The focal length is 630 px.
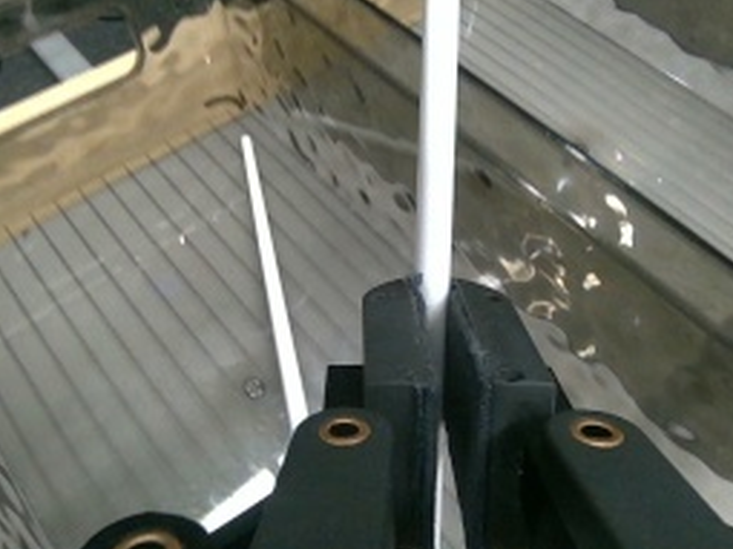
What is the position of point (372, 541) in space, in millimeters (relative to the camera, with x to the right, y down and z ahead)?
(1, 24, 55)

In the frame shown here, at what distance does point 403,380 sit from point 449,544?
0.127 meters

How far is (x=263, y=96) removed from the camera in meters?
0.273

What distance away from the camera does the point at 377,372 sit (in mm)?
81

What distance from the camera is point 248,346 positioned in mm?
219

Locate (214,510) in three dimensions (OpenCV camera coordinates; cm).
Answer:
(-4.7, 7.2, 18.9)

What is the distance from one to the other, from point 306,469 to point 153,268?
187mm

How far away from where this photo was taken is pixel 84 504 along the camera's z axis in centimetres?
19.1

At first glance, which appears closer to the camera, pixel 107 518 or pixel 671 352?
pixel 671 352

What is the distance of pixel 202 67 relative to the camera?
0.872 feet

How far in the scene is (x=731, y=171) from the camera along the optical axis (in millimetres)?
268

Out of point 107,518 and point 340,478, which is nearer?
point 340,478

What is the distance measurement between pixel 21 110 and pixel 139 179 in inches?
1.89

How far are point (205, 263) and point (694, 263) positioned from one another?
0.165m

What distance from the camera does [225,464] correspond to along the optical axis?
0.197 metres

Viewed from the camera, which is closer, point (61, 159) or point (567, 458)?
point (567, 458)

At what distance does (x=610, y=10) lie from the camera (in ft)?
1.040
